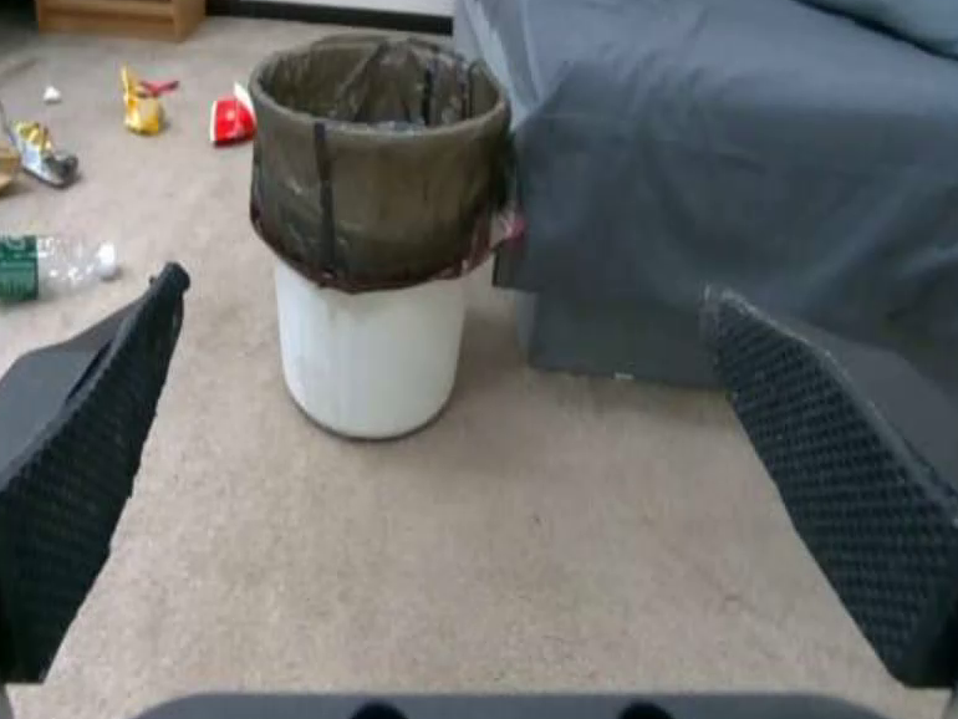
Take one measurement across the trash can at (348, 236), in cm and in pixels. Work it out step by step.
Actual size: about 21.6 cm
Endpoints: (260, 236), (488, 236)
Apparent size = 488 - 260 = 228 px
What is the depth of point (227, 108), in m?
1.235
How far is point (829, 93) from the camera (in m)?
0.592
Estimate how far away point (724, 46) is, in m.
0.667
